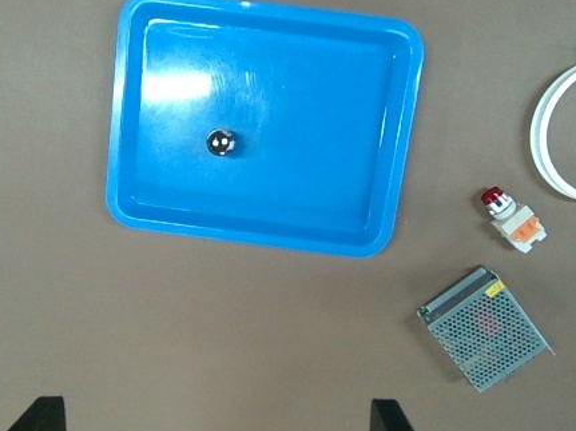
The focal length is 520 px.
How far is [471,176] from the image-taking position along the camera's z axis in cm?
62.5

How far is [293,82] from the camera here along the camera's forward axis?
0.60 meters

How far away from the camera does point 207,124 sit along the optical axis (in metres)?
0.60

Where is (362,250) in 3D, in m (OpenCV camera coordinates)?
(0.085, 0.040, 0.603)

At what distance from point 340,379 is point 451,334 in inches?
5.91

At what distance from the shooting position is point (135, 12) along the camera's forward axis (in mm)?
556

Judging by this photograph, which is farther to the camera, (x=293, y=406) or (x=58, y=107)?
(x=293, y=406)

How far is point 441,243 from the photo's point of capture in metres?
0.64

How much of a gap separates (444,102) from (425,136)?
0.143 feet

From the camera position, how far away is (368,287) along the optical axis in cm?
64.3

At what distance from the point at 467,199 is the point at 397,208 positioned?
9.1cm

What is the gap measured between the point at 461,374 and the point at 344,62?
0.41m

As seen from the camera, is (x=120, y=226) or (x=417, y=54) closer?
(x=417, y=54)

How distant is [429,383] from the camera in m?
0.67

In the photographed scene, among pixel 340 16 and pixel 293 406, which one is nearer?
pixel 340 16

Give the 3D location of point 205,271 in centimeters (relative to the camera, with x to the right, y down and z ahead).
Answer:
(-10.3, 6.9, 63.2)

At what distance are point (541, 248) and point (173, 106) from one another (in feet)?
1.55

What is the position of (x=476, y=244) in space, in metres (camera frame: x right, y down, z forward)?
(0.225, 0.036, 0.638)

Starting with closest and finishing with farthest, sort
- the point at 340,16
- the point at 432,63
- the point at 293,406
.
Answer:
the point at 340,16, the point at 432,63, the point at 293,406

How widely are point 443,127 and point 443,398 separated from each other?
1.121 ft

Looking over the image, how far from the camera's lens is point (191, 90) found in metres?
0.60

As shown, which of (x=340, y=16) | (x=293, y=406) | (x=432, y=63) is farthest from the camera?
(x=293, y=406)

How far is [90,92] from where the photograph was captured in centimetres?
59.3
